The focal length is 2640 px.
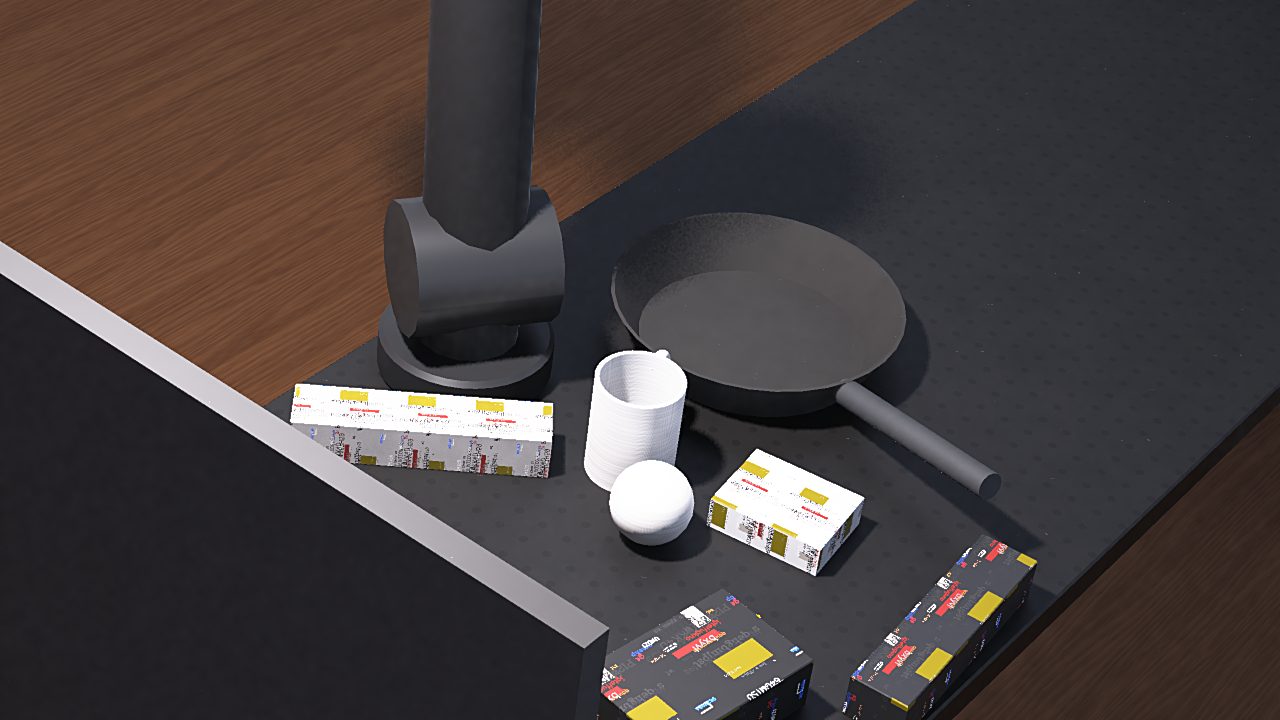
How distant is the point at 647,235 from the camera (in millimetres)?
2177

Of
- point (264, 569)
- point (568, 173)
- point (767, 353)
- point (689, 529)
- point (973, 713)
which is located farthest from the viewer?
point (568, 173)

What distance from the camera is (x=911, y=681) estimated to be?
1.808 meters

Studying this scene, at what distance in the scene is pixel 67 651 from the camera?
161.3 cm

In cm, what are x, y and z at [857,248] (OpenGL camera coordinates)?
(18.1, 9.3, -219.5)

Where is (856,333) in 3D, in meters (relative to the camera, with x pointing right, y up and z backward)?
(0.178, 0.022, -2.171)

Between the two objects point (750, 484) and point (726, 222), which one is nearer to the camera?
point (750, 484)

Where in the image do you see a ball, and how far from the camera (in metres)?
[651, 502], 1.903 metres

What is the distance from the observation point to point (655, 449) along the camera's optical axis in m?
1.962

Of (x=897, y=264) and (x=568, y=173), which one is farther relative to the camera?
(x=568, y=173)

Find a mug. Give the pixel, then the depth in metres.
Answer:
(633, 414), 1.937 metres

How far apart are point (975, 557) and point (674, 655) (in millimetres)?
260

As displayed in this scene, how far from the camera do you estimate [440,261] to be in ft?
6.447

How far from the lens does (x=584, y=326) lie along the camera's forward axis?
2145 mm

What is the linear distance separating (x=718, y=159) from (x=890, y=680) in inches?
27.18

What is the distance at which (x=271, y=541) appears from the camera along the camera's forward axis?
1.419 metres

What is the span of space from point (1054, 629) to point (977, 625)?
4.437 feet

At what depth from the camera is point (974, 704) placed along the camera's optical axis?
10.048 feet

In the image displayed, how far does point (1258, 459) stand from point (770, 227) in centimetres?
147.0
